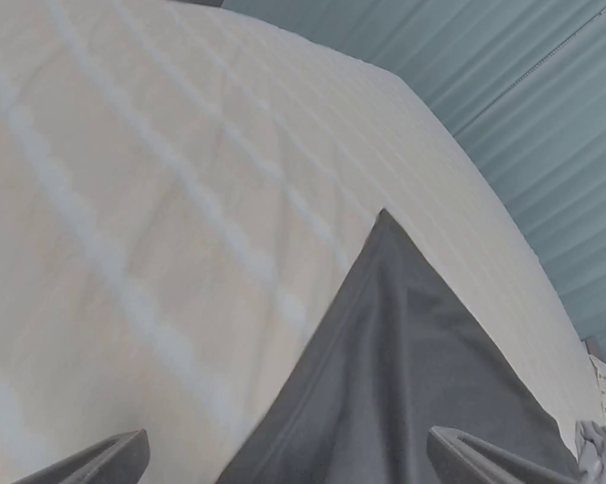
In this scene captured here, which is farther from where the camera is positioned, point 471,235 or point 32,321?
point 471,235

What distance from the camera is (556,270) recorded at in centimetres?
129.0

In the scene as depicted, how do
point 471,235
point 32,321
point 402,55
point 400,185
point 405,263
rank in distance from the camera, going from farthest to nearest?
point 402,55 > point 471,235 > point 400,185 > point 405,263 > point 32,321

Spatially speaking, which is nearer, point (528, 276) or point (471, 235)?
point (471, 235)

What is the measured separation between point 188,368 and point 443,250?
0.359 m

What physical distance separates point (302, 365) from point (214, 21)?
471mm

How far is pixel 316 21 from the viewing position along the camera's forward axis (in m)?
1.546

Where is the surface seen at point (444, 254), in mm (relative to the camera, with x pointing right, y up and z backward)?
(189, -13, -391)

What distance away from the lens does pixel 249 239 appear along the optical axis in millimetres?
201

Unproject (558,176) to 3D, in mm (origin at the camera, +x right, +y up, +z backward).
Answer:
(1158, 332, -1175)

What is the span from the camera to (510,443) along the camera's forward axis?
10.01 inches

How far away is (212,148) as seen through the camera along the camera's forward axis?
0.752ft

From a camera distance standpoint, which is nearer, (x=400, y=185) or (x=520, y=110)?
(x=400, y=185)

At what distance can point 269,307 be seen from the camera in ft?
0.590

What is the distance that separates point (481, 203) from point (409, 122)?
0.281 m

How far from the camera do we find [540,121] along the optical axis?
1147 mm

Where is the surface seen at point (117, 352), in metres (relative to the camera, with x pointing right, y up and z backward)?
(-0.082, -0.047, -0.117)

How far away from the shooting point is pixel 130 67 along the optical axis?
227 millimetres

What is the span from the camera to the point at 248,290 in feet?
0.584

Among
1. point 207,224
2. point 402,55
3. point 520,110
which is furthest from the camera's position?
point 402,55

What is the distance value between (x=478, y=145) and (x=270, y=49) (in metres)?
1.255

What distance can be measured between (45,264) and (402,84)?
1239mm

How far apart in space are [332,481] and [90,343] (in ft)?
0.453
